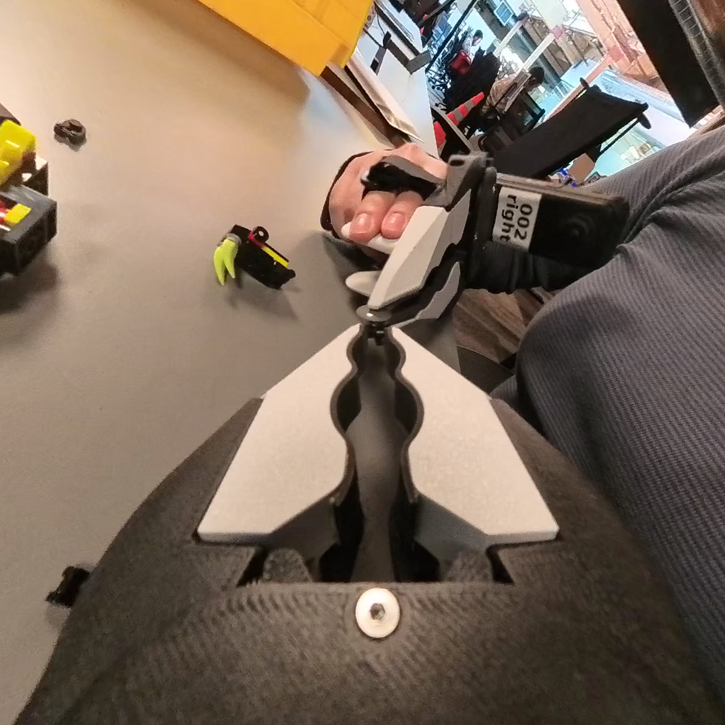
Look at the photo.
Which sits further from the lens, the point at 598,520 or the point at 478,301? Reply in plain English.
Farther: the point at 478,301
Can you see whether the point at 209,487 or the point at 179,97 is farther from the camera? Reply in plain English.
The point at 179,97, it's more distant.
How far is the point at 395,575 away from the point at 598,520 (cm)? Reply in plain English.
Straight line: 11.6cm.
